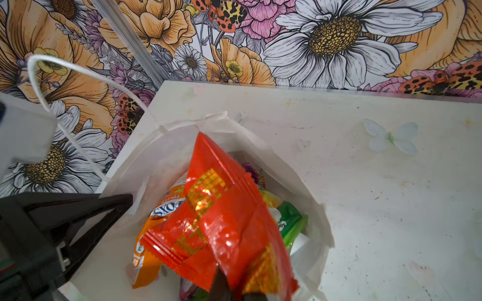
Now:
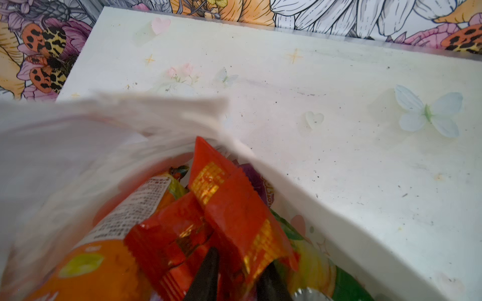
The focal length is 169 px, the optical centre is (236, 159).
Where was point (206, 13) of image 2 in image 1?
[229, 80]
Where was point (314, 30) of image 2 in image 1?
[303, 86]
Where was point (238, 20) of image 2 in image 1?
[250, 83]
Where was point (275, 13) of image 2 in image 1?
[274, 77]
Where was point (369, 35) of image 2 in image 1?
[344, 87]
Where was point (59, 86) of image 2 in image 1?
[130, 129]
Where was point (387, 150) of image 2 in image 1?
[360, 165]
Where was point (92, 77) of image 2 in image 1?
[153, 123]
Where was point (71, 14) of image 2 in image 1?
[145, 86]
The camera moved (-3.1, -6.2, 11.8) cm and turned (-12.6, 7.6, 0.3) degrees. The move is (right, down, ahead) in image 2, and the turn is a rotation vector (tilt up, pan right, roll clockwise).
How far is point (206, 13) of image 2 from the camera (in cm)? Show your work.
Match in image 1: (229, 80)
Lens distortion: small, but non-square pixels can throw off triangulation
Depth by eye ~ 41.7 cm
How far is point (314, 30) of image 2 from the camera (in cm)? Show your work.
Match in image 1: (303, 86)
Lens distortion: small, but non-square pixels can throw off triangulation
Depth by eye ~ 37.3 cm
